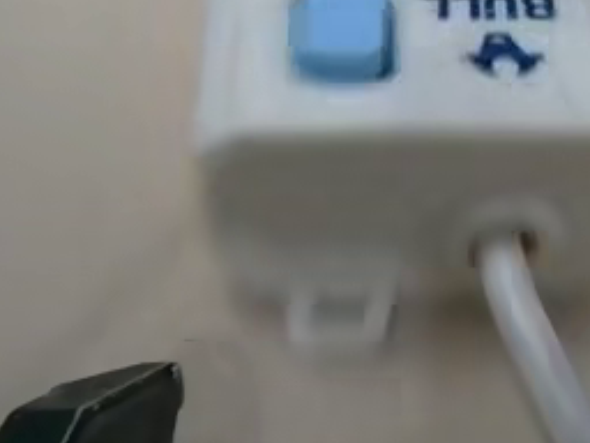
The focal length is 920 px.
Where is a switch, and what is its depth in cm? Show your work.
Location: (344, 26)
Endpoints: (289, 28), (392, 28)
Size in pixels = 392 − 289 = 103 px
Physical size ≈ 1.3 cm
Distance from the camera = focal length × physical size / size in pixels = 920 × 1.3 / 103 = 11.6 cm
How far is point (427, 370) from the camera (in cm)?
13.2
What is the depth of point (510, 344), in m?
0.112
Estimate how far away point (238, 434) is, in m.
0.124
